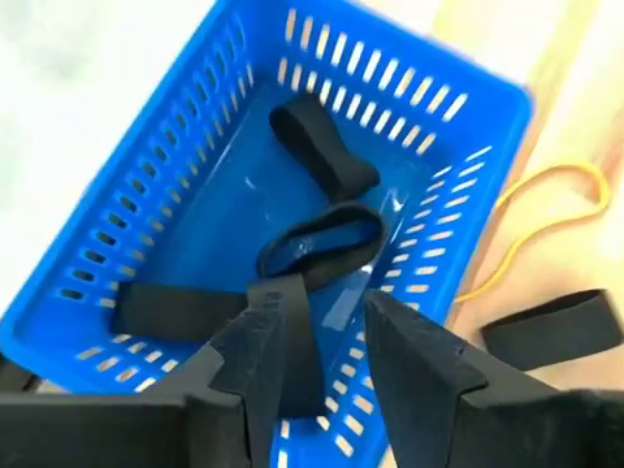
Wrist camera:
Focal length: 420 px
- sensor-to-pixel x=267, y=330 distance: 7.9 cm.
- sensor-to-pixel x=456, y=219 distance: 14.4 cm.
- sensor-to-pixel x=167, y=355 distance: 15.9 cm.
